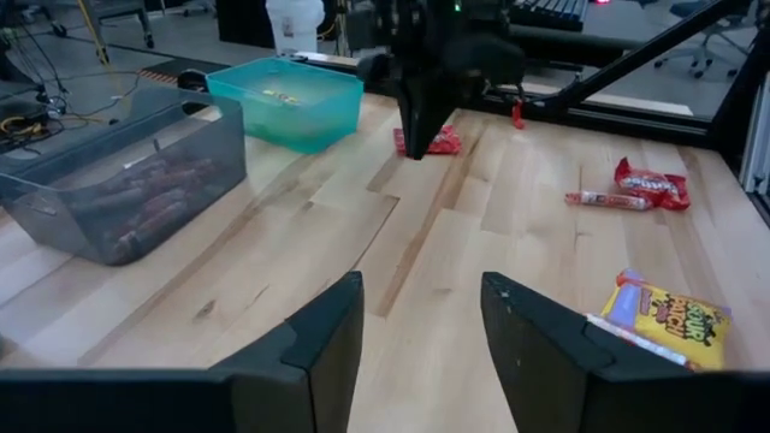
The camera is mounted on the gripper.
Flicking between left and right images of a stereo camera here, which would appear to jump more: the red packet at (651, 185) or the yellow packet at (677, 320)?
The yellow packet
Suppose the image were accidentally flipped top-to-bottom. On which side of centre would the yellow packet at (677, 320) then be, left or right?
Right
